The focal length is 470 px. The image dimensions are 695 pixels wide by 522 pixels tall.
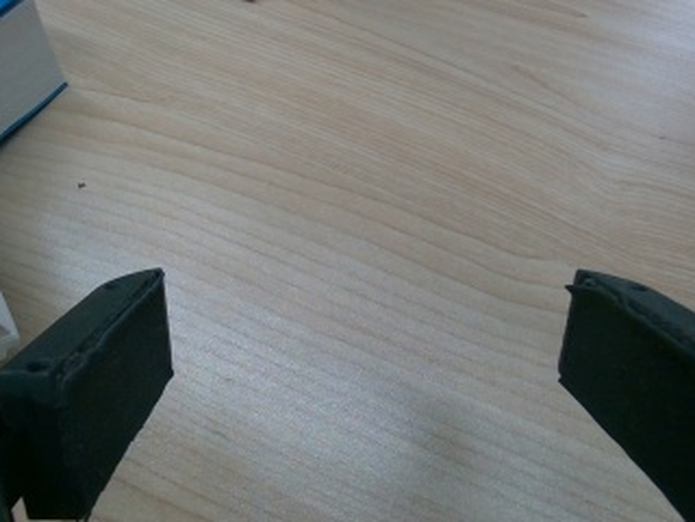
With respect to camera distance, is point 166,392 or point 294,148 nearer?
point 166,392

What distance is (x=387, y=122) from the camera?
19.1 centimetres

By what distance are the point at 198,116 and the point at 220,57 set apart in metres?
0.036

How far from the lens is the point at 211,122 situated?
18.2cm

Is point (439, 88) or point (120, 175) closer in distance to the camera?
point (120, 175)

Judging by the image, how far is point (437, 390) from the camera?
139mm

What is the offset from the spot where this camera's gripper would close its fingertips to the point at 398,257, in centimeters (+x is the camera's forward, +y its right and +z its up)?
(4.7, 1.4, 0.8)

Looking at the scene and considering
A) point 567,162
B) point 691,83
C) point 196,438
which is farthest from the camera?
point 691,83

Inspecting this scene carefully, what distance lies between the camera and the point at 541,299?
157mm

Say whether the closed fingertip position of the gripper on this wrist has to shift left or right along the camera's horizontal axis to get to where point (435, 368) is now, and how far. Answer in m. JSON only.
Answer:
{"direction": "right", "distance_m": 0.023}

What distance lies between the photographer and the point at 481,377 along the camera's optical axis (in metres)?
0.142

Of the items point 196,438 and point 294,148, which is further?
point 294,148

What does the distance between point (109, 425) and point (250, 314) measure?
0.253 feet

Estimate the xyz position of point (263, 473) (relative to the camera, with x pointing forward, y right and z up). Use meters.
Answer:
(0.123, -0.022, -0.056)

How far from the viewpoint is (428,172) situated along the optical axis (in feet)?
0.589

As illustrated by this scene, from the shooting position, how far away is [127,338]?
7.3 centimetres

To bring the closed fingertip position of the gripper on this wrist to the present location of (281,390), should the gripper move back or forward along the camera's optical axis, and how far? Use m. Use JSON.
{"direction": "forward", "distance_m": 0.022}

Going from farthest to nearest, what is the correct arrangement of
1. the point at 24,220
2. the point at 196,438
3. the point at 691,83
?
1. the point at 691,83
2. the point at 24,220
3. the point at 196,438

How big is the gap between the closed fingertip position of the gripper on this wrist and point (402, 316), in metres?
0.041

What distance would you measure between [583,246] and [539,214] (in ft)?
0.060

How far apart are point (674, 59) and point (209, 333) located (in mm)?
243

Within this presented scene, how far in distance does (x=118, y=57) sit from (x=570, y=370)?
8.09 inches

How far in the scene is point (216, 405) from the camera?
130mm

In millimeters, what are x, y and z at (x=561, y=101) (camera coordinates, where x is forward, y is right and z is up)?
(206, 91, 68)

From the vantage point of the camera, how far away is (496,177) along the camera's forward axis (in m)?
0.182

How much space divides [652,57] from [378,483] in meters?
0.229

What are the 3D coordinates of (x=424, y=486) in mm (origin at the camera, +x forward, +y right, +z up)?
(126, 20, -59)
